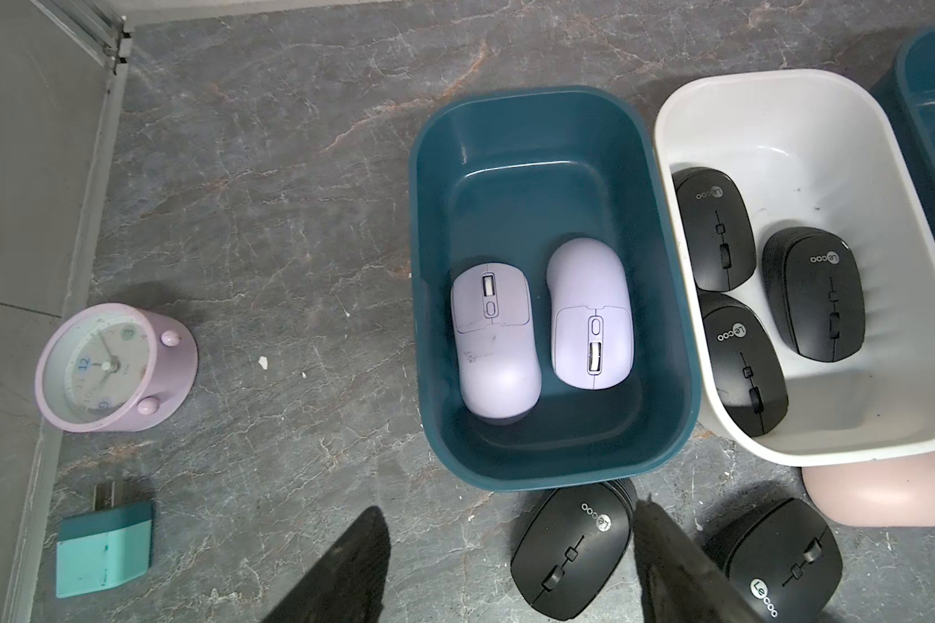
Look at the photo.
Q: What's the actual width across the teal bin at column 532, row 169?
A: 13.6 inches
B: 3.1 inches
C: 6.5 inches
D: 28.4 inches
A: C: 6.5 inches
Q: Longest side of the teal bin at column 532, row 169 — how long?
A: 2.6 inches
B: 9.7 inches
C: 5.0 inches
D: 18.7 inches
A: B: 9.7 inches
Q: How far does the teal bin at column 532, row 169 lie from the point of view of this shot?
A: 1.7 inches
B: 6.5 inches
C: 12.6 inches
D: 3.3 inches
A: C: 12.6 inches
